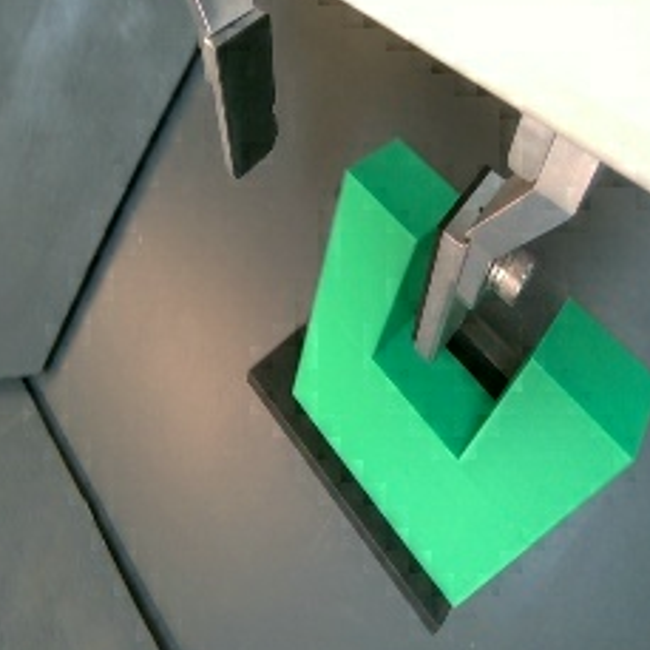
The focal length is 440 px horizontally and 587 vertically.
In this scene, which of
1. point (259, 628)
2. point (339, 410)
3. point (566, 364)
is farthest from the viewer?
point (259, 628)

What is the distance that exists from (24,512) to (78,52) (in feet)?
0.741

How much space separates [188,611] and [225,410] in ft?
0.320

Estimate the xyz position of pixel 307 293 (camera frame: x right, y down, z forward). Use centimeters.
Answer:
(-1.0, -1.3, 25.0)

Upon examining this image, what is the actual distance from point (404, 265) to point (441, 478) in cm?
6.3

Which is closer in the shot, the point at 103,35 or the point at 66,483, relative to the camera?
the point at 103,35

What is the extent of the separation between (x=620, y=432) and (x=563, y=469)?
17 millimetres

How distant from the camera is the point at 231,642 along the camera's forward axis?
0.846 ft

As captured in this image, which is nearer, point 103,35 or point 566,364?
point 566,364

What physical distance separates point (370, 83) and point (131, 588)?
0.279m

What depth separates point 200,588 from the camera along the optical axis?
267 mm

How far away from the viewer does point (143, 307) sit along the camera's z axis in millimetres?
294

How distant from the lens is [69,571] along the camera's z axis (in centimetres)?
27.6

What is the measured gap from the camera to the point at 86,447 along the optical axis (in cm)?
30.7

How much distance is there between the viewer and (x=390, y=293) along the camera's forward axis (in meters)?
0.149

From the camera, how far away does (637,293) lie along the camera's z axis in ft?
0.634

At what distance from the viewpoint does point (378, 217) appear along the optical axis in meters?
0.141

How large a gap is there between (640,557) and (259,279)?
0.681 ft

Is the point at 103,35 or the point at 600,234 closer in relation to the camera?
the point at 600,234

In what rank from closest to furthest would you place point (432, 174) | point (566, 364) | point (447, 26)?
point (447, 26)
point (566, 364)
point (432, 174)

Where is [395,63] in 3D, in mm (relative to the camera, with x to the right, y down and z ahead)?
(38, -105, 237)

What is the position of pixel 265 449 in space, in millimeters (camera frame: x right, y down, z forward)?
(-35, 54, 255)

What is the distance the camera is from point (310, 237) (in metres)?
0.251
